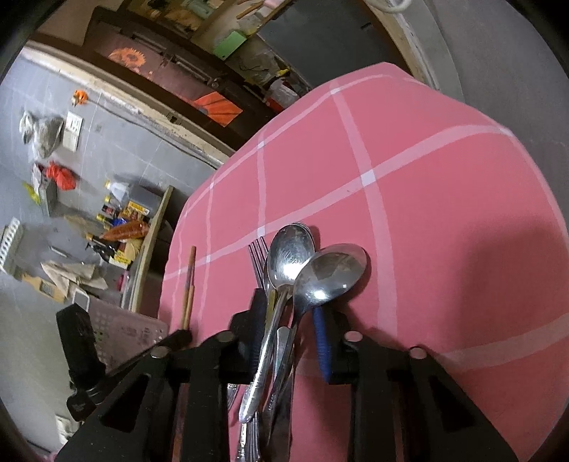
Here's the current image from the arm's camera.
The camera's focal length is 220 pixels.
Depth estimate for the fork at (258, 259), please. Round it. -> 7 inches
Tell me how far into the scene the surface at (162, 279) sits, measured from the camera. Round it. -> 28 inches
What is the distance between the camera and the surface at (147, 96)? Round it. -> 19 inches
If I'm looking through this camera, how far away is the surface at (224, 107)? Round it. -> 47 inches
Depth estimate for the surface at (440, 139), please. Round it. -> 3 inches
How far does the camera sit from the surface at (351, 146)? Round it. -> 5 inches
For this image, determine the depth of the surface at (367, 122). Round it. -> 5 inches
